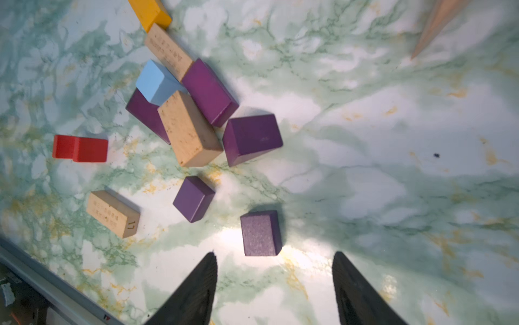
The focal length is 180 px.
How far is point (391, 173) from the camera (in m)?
0.131
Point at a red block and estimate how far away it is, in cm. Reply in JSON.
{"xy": [80, 148], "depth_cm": 21.2}
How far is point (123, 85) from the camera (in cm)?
23.2
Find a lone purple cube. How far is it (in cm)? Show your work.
Position in the image: (260, 233)
Opposite edges: (242, 236), (280, 231)
Span in pixels = sqrt((280 - 242)^2 + (236 - 231)^2) = 38 px
Actual span: about 3.2 cm
Distance from the camera = focal length * actual span / span in pixels = 180 * 3.2 / 38 = 15.2 cm
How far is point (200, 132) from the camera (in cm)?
16.1
